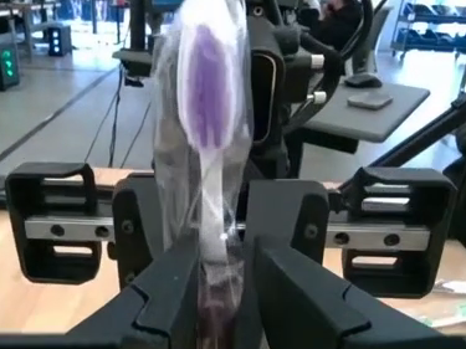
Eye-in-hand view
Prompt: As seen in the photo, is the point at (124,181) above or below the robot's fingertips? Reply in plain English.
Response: In the photo, the point at (124,181) is above the robot's fingertips.

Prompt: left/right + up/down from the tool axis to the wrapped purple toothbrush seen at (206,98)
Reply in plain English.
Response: 5 mm left and 38 mm up to line up with the wrapped purple toothbrush seen at (206,98).

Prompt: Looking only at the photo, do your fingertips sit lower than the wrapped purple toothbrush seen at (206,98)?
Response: Yes.

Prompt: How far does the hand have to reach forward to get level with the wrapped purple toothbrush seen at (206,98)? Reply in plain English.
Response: It's 13 mm.

